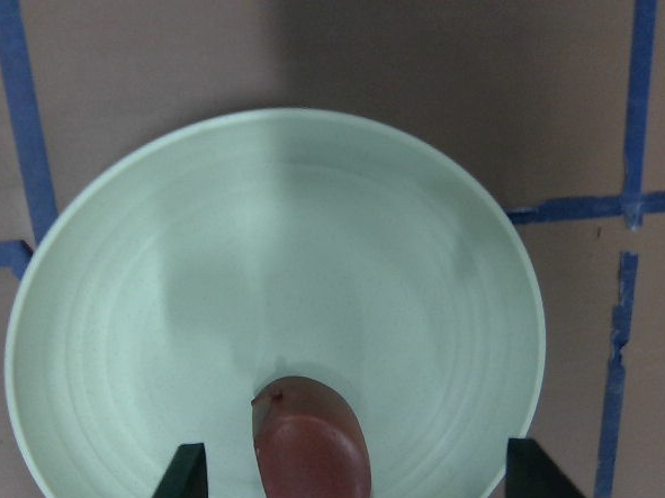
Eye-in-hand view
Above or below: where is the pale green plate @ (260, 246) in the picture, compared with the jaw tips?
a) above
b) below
a)

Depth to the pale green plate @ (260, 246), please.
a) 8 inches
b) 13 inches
a)

